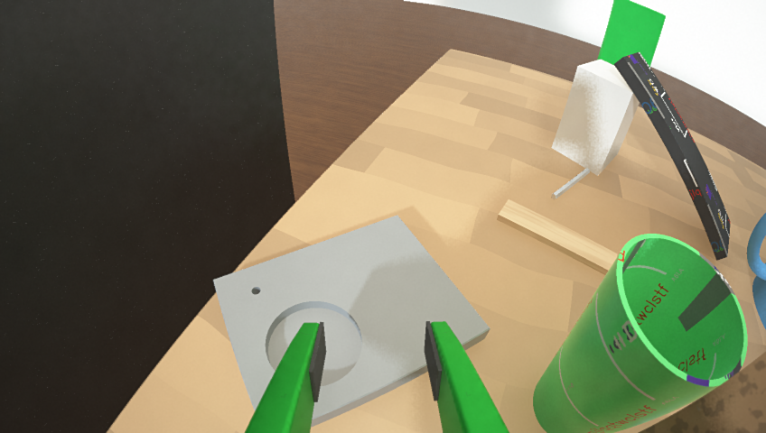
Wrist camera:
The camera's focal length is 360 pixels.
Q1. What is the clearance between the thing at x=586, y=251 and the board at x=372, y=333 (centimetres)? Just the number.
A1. 5.4

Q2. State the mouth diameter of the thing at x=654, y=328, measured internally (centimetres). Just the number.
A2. 4.6

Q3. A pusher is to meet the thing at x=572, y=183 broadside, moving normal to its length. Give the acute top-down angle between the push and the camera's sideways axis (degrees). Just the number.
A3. 50

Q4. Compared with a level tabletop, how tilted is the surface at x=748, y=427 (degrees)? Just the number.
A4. 90

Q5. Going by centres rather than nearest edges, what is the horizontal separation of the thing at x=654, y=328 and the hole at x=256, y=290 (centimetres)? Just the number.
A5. 14.0

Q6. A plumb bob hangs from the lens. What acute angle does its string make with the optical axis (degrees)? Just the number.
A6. 46

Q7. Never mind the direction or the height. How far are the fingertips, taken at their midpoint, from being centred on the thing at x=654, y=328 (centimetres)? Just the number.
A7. 8.3

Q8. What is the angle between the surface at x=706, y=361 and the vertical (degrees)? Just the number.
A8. 4

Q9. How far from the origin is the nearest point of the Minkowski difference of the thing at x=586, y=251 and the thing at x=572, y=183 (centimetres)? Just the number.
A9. 2.6

